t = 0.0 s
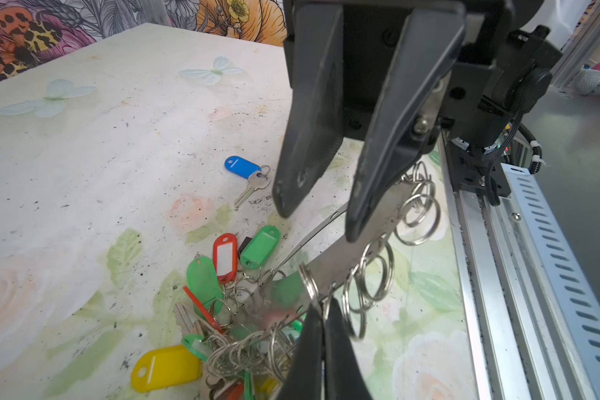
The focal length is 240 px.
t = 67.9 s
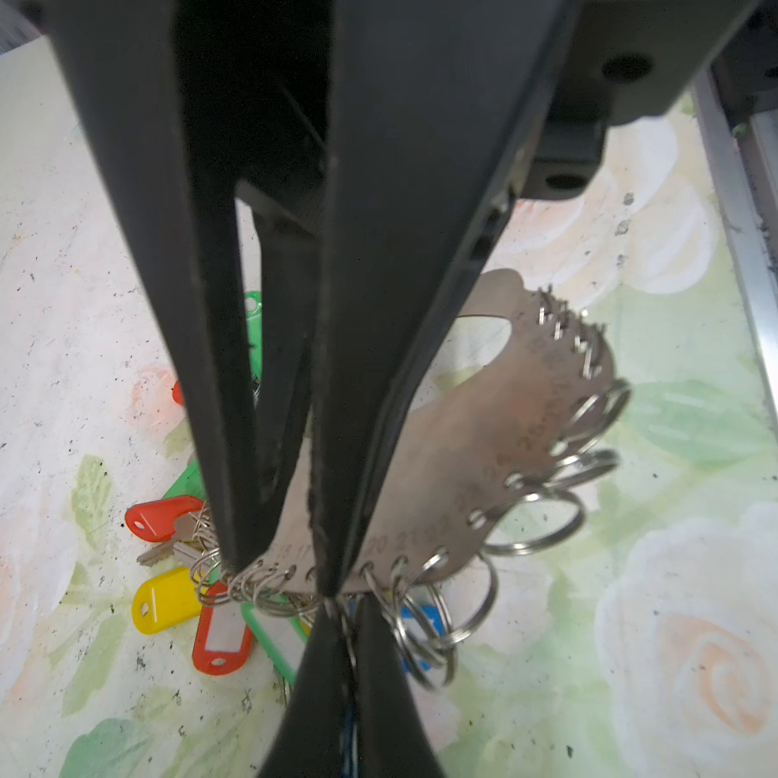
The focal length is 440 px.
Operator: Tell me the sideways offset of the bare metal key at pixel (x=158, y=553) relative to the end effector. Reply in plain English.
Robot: Approximately 9.3cm to the left.
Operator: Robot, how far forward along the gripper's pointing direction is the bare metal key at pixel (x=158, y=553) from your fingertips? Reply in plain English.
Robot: Around 9.6cm to go.
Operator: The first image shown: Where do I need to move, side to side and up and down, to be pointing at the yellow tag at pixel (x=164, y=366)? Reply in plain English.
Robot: Move 10.9cm to the left and 9.6cm down to align with the yellow tag at pixel (x=164, y=366).
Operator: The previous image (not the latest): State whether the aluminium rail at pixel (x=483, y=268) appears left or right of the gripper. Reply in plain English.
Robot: Right, I think.
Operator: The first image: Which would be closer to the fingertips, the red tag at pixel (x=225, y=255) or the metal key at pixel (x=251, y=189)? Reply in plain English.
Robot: The red tag sits closer.
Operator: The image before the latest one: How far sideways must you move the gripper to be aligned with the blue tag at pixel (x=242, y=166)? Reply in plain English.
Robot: Best guess: 9.9cm to the left.
